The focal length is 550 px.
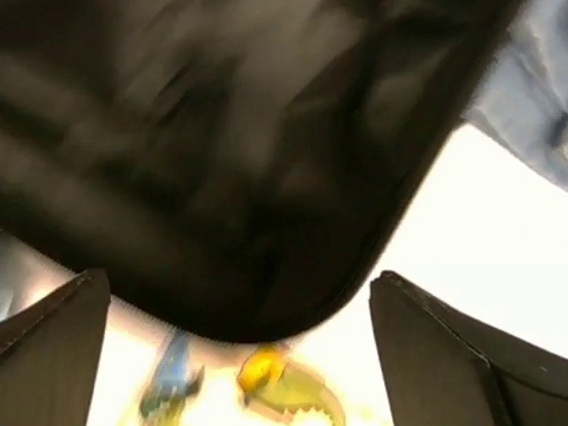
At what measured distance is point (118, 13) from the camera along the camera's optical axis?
0.949ft

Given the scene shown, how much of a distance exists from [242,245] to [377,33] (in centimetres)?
13.3

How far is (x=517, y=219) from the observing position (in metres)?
0.310

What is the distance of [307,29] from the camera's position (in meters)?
0.292

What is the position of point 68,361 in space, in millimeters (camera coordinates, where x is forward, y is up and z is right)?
(113, -32, -46)

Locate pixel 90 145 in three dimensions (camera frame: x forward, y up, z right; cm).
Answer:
(27.3, 3.5, -10.0)

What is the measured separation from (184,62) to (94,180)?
8.5cm

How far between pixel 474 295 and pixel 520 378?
25.2 cm

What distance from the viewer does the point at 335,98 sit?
29.2cm

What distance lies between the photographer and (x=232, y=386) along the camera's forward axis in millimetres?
298

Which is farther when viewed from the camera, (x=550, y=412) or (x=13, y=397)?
(x=13, y=397)

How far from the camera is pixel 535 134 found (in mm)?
301

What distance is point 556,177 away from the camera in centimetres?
30.5

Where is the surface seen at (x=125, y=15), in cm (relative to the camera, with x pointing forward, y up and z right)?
(28.9, 10.8, -8.7)

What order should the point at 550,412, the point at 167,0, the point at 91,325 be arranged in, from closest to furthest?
the point at 550,412, the point at 91,325, the point at 167,0

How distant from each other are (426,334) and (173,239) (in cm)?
16.2

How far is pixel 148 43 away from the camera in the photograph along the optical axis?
0.947 ft

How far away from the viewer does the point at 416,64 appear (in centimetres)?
28.6

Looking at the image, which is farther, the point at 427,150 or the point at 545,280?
the point at 545,280

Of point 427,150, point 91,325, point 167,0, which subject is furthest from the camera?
point 167,0

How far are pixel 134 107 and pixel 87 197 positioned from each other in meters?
0.064

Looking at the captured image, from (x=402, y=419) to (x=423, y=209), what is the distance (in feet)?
0.666
